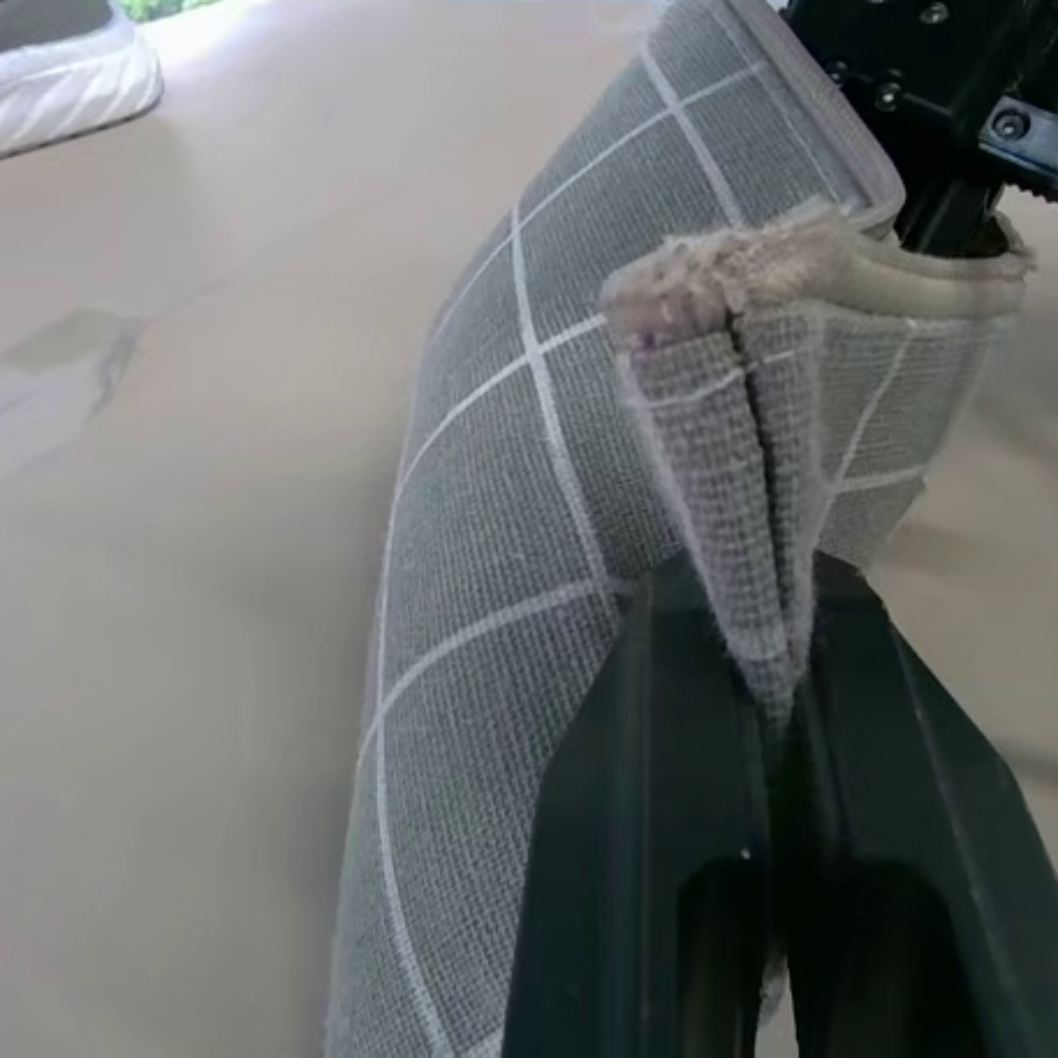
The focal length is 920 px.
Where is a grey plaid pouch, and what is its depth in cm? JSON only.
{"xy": [593, 438], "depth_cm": 11.4}
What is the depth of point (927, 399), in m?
0.117
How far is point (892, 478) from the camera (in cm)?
12.4
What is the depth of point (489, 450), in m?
0.126
